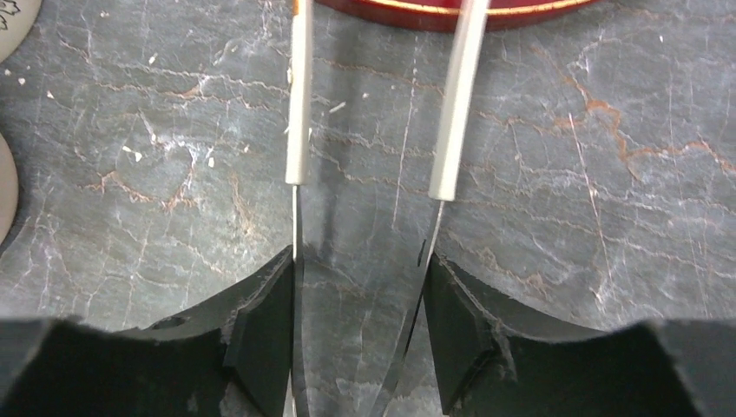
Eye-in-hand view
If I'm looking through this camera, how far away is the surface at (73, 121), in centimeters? 16.0
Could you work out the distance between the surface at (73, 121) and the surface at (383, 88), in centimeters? 13.4
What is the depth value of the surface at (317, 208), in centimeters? 15.9
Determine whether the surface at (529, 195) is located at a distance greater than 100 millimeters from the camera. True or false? true
